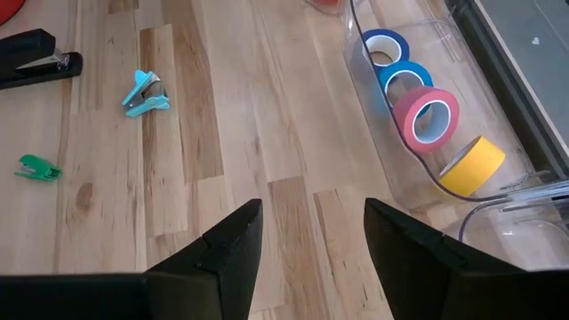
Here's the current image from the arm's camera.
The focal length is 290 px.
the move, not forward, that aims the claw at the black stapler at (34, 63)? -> 32.0 cm to the left; 4.3 cm up
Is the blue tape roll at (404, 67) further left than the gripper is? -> no
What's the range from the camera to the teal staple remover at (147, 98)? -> 33.3 cm
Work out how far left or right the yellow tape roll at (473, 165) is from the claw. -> 14.3 cm to the right
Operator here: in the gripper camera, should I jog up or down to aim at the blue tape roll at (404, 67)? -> up
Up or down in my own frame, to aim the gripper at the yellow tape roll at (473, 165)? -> down
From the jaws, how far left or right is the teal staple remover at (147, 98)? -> 17.5 cm to the left
